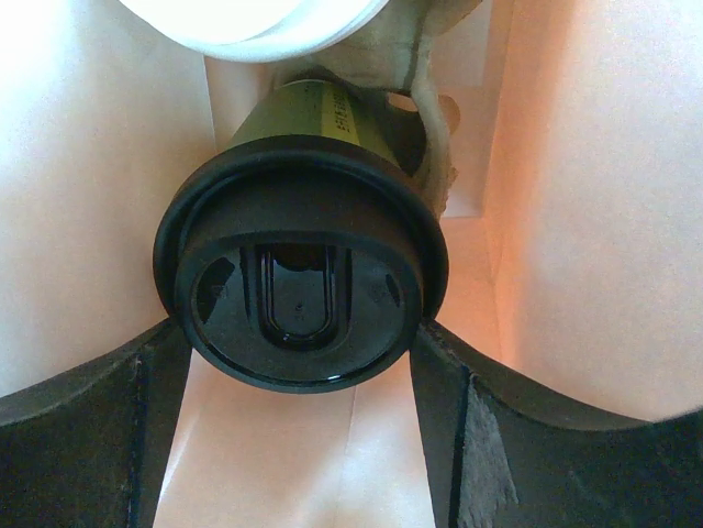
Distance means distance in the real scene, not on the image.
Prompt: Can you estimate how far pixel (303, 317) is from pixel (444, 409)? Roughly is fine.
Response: 5 centimeters

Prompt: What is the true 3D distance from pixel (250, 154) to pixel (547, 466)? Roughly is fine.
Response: 10 centimeters

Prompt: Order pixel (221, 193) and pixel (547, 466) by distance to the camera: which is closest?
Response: pixel (547, 466)

